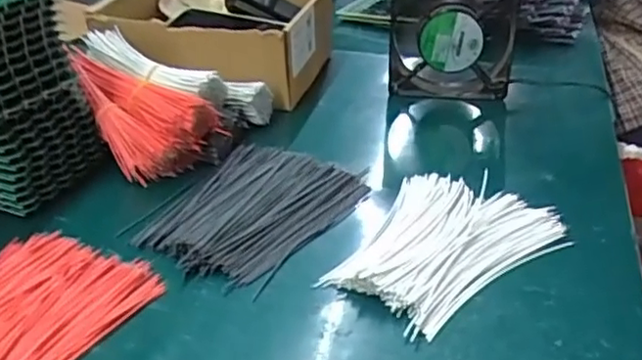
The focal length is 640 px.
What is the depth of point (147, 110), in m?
0.526
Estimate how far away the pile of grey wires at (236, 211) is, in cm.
48.8
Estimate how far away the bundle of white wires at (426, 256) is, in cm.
43.1
